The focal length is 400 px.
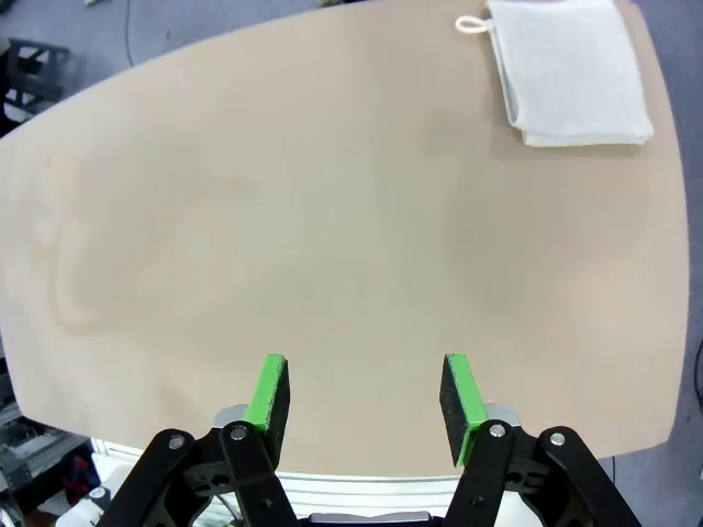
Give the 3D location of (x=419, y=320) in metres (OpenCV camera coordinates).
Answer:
(0.073, 0.053, 0.438)

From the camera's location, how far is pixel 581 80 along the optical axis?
1.202ft

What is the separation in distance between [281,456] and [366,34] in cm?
54.5

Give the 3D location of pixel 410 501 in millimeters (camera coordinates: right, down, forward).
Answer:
(99, 396, 608)

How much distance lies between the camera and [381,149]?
42.8 cm

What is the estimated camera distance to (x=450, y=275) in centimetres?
42.7

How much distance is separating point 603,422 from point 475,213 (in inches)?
12.17

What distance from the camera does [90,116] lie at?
19.84 inches

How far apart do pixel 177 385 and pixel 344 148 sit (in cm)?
38.9

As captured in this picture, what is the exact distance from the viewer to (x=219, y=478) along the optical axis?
96mm

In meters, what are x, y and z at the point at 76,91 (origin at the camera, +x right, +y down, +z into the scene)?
(-1.426, -0.932, 1.547)

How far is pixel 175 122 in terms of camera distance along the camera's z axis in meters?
0.474

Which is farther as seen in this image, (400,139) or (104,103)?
(104,103)

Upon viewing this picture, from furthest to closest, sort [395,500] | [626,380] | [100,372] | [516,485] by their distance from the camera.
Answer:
[395,500] → [100,372] → [626,380] → [516,485]

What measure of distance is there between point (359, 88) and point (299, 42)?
0.105 meters

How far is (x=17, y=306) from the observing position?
581 mm

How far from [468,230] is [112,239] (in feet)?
1.593

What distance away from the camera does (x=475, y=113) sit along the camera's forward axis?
0.405 metres

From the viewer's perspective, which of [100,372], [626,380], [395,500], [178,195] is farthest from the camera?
[395,500]

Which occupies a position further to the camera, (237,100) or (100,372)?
(100,372)

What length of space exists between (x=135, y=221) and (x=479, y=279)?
17.93 inches

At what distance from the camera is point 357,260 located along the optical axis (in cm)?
44.5

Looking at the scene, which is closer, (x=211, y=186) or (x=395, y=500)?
(x=211, y=186)
